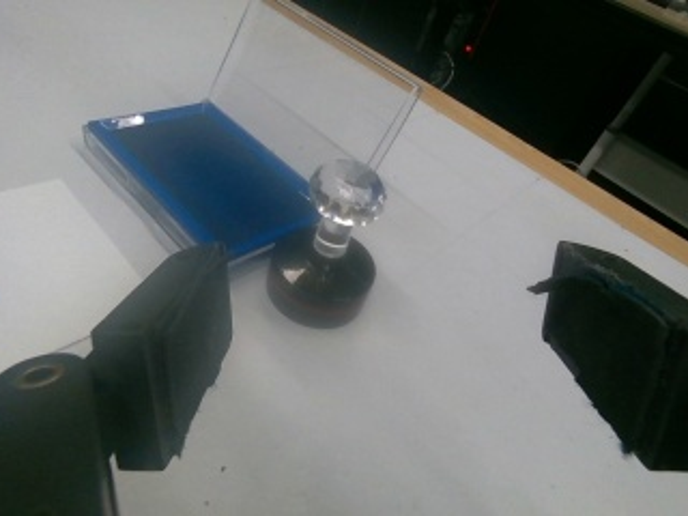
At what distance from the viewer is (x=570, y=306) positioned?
9.0 centimetres

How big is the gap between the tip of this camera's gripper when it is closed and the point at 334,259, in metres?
0.114

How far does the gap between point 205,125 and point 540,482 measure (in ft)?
0.908

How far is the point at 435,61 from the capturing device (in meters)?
1.911

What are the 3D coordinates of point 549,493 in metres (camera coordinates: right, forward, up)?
(0.088, 0.198, -0.101)

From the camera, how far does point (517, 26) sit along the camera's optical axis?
168.0 cm

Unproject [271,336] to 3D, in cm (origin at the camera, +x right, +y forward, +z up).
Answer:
(-3.3, 21.9, -3.7)

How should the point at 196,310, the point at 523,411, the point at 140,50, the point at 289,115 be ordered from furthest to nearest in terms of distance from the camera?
1. the point at 140,50
2. the point at 289,115
3. the point at 523,411
4. the point at 196,310

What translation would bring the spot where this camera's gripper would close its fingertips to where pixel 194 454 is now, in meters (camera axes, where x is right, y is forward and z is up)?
(-0.065, 0.060, -0.066)

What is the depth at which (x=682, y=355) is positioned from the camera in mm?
66

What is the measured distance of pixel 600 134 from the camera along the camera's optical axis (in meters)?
1.554

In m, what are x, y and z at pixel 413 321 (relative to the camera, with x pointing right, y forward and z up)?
(0.038, 0.250, -0.034)

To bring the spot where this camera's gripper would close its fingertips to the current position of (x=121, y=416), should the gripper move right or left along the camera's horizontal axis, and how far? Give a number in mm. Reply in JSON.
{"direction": "left", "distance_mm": 43}

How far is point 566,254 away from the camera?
9.2 cm

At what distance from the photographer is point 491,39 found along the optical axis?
1769 mm

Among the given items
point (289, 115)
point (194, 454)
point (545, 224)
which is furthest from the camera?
point (545, 224)

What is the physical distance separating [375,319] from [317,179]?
0.083 m

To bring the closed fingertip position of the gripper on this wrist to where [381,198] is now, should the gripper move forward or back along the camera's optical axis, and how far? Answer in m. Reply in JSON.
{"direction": "forward", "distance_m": 0.090}

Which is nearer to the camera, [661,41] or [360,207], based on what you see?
[360,207]

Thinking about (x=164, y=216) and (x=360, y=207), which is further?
(x=164, y=216)

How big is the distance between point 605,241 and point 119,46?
0.425 meters

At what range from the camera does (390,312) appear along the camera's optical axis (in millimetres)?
250

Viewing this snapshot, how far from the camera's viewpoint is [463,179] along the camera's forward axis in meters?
0.376

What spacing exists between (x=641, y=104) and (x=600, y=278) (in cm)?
169.2

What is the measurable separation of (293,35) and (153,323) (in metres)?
0.270

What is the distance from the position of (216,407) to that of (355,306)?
0.259 ft

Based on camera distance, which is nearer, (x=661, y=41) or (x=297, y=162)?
(x=297, y=162)
